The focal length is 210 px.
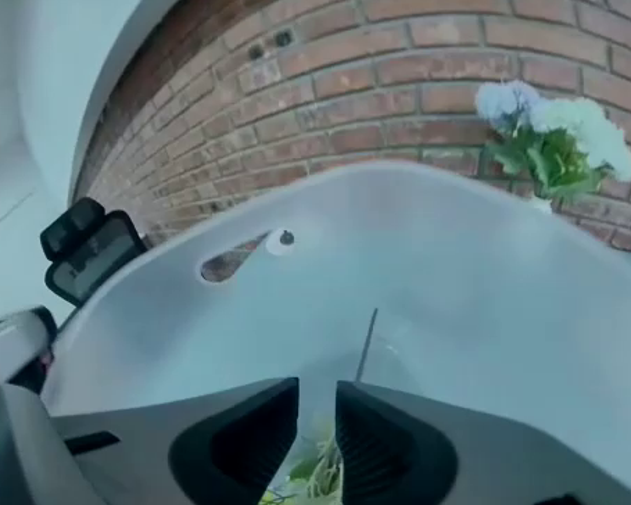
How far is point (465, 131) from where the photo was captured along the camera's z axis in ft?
0.96

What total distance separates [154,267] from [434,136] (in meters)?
0.44

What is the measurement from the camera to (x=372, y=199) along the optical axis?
0.15 meters

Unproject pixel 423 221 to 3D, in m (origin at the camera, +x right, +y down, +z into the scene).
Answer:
(0.074, -0.022, 0.133)

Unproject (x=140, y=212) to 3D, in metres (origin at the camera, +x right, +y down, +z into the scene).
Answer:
(-1.057, -0.259, 1.061)

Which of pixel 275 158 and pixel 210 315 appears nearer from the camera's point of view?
pixel 210 315

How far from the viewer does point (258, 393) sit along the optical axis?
74mm

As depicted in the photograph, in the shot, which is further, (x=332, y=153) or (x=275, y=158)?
(x=275, y=158)

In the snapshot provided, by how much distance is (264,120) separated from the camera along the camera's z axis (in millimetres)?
442

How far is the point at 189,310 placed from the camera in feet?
0.51

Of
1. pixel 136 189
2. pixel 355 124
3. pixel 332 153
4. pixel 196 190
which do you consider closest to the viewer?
pixel 355 124

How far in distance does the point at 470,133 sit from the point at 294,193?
361 millimetres

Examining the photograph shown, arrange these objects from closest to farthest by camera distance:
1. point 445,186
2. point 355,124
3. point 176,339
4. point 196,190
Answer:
point 445,186, point 176,339, point 355,124, point 196,190

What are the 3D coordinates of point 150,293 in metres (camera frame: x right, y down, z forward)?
(-0.124, 0.028, 0.131)

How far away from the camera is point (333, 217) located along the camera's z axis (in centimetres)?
16.1

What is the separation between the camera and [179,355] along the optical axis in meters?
0.15

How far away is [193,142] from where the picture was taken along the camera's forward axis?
0.56m

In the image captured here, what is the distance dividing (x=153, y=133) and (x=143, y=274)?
2.633ft

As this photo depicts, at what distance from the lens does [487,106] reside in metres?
0.19

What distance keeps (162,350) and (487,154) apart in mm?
530

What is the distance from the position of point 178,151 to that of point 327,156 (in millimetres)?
541

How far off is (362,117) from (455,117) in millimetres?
168

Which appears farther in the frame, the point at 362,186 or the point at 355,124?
the point at 355,124
